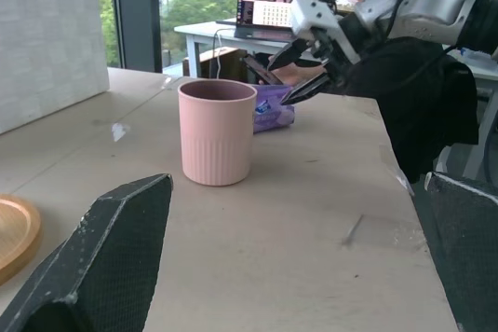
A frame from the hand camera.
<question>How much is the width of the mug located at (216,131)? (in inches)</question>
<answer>3.0</answer>
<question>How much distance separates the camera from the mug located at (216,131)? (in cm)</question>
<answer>36.3</answer>
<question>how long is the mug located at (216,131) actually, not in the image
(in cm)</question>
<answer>12.2</answer>
